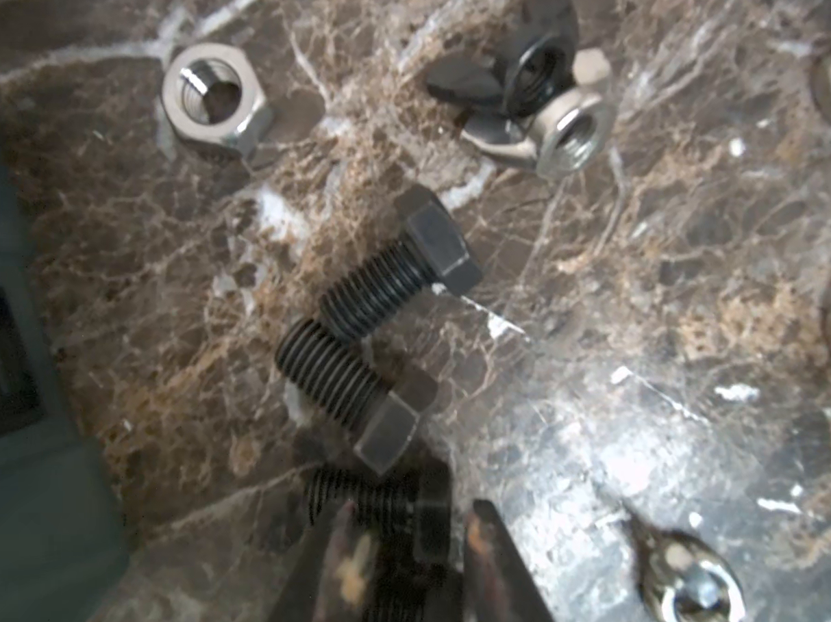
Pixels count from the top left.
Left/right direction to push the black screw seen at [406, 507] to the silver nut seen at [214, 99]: left.
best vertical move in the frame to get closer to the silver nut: up
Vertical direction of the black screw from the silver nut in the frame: down
